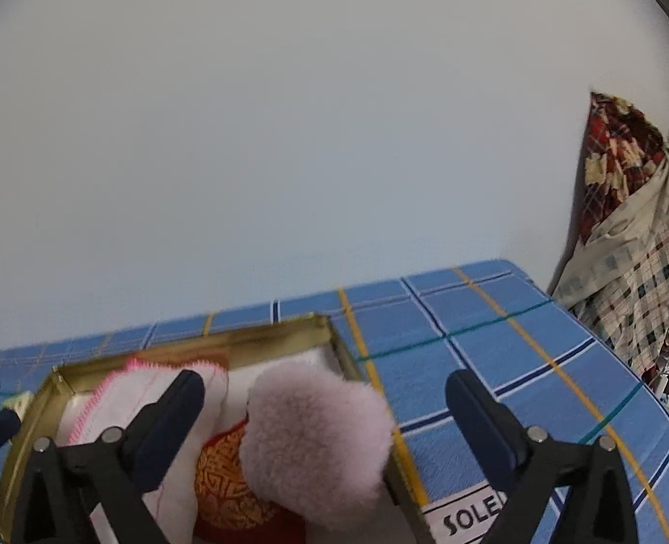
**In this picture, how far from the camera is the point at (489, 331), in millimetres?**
about 252 millimetres

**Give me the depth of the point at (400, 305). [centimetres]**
about 31.2 centimetres

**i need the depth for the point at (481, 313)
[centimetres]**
about 27.9 centimetres

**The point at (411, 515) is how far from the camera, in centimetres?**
about 9.9 centimetres

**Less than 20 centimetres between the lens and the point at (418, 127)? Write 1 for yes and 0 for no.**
0

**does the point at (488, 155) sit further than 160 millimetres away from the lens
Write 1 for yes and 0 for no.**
1

